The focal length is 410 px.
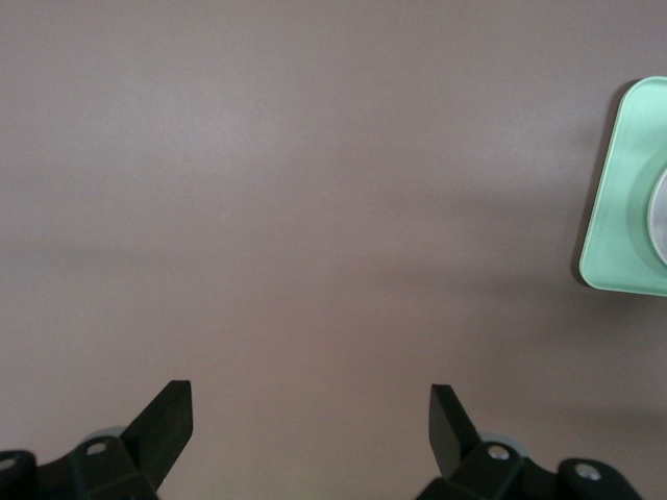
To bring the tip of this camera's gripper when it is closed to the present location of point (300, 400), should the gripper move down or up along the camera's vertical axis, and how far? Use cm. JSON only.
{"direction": "down", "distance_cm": 15.2}

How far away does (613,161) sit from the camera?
1.657 feet

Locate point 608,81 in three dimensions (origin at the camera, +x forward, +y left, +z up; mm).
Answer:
(487, -330, 210)

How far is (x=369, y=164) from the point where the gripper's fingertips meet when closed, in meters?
0.396

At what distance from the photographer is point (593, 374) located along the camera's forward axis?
0.573 meters

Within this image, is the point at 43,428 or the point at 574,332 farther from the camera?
the point at 43,428

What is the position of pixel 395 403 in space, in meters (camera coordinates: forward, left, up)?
(0.589, -0.086, -0.218)

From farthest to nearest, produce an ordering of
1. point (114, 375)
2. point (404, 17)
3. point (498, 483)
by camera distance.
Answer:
1. point (114, 375)
2. point (404, 17)
3. point (498, 483)

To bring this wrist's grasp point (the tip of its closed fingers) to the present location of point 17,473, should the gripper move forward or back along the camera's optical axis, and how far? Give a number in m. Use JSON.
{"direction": "back", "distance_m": 0.070}

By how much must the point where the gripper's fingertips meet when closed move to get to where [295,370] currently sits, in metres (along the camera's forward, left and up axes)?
(0.416, 0.049, -0.104)

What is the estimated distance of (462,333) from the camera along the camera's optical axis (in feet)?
1.846

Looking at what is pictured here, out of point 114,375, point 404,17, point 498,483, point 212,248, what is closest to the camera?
point 498,483

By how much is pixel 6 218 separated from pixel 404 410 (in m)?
0.613

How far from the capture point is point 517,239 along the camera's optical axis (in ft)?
1.746

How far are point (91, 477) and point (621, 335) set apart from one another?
655 mm

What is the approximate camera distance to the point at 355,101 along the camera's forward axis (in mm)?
498

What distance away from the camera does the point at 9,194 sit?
0.531 meters

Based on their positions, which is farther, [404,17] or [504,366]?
[504,366]

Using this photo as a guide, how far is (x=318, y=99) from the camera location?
498mm

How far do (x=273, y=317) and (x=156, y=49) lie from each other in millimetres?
370

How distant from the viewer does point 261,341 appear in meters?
0.572

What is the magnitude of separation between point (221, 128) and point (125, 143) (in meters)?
0.126

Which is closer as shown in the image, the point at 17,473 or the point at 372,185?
the point at 17,473

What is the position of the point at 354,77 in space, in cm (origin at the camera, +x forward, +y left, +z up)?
(49.2, -2.2, 21.6)

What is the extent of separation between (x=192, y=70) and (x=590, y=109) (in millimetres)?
493

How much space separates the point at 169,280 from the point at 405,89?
0.400 meters

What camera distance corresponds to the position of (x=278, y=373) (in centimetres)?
58.2
